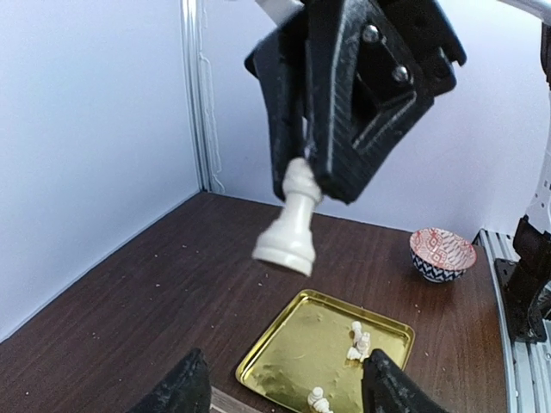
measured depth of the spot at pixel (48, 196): 399 millimetres.
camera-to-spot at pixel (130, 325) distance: 366 millimetres.
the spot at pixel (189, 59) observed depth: 641 millimetres.
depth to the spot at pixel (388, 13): 99 millimetres.
